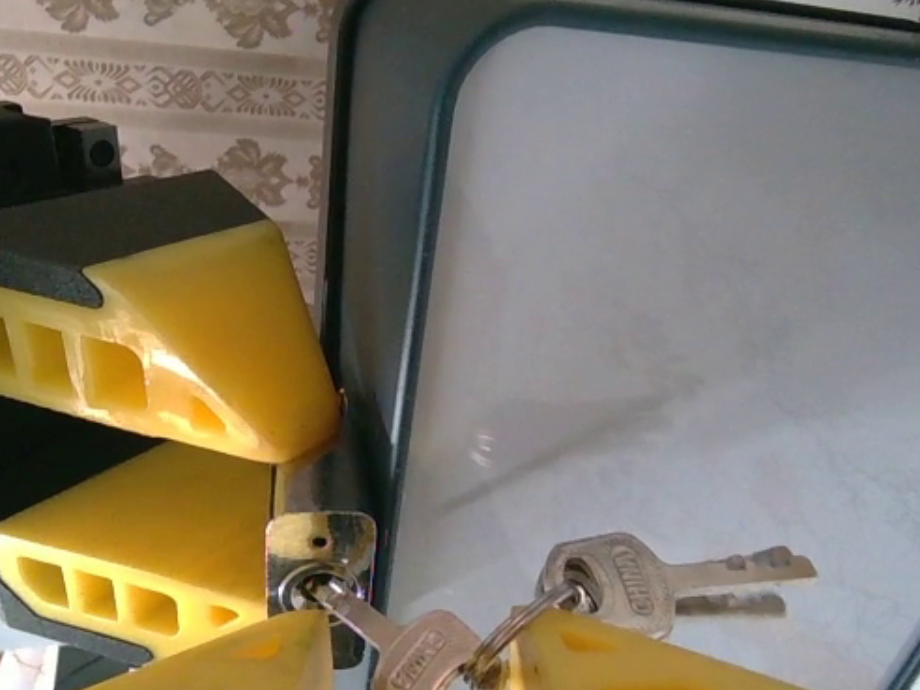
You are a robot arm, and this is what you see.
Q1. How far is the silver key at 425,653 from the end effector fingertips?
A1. 4 mm

